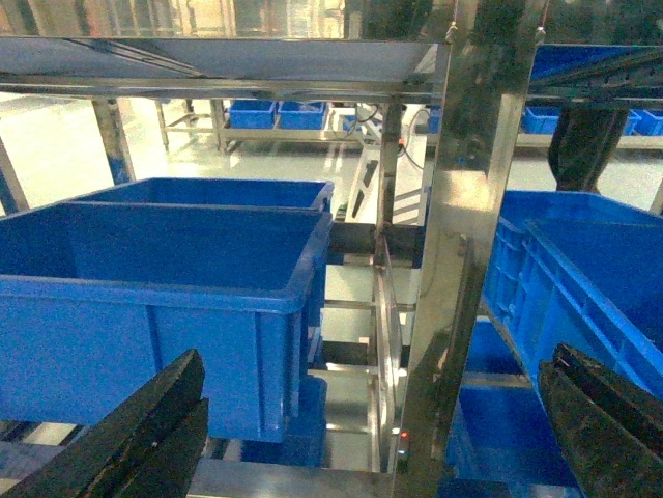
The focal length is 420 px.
Input: how far is point column 120, row 354 from point column 380, row 206 in real life
Use centimeters.
Output: about 73.1 centimetres
Input: Which lies at a shorter distance from the camera: point column 617, row 312 or point column 543, row 211?
Output: point column 617, row 312
Input: Estimate depth: point column 54, row 332. Use centimeters.
Output: about 38.5 centimetres
Input: Determine the distance from point column 54, row 332 to point column 543, row 211. Use centimeters.
Output: about 100.2 centimetres
Input: Okay, point column 494, row 311 versus point column 595, row 478: which one's closer to the camera?
Output: point column 595, row 478
Input: Give the depth of point column 380, row 206 relative to the camera. Use centimeters.
Output: about 102.0 centimetres
